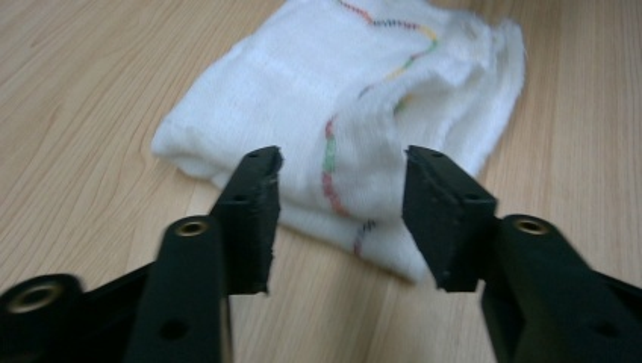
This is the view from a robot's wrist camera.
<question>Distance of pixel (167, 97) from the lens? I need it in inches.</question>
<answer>About 7.7 in.</answer>
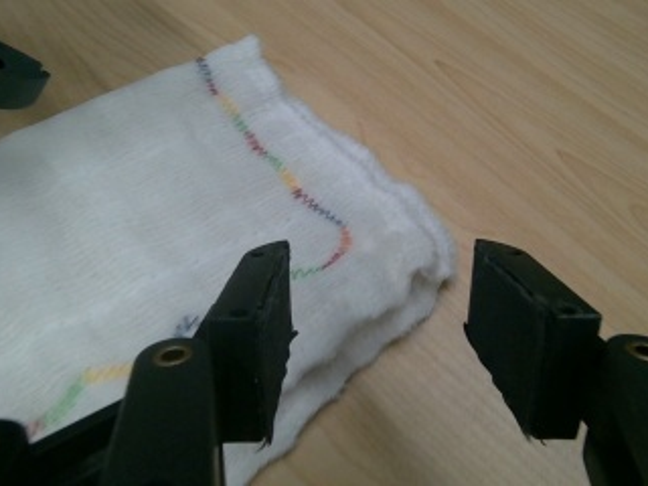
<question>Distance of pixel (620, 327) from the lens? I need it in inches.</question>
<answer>About 6.3 in.</answer>
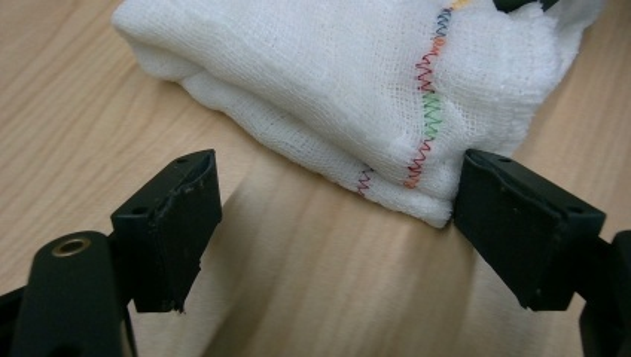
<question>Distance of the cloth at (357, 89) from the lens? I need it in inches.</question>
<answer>About 3.2 in.</answer>
